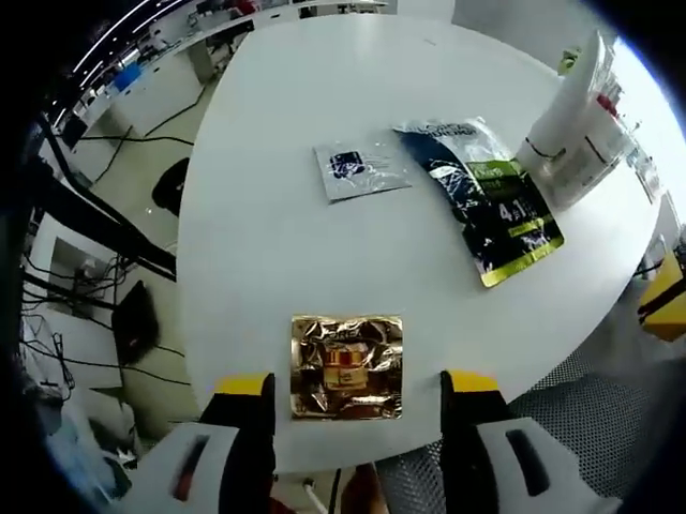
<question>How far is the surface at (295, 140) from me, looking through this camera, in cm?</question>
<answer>I'd estimate 17 cm.</answer>
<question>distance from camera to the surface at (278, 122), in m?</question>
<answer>The depth is 0.18 m.</answer>
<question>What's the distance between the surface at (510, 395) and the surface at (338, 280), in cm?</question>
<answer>That's roughly 15 cm.</answer>
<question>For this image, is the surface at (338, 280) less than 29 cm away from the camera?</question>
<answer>yep</answer>
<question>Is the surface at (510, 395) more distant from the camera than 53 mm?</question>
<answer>yep</answer>
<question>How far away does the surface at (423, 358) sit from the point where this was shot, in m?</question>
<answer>Roughly 0.12 m from the viewpoint.</answer>
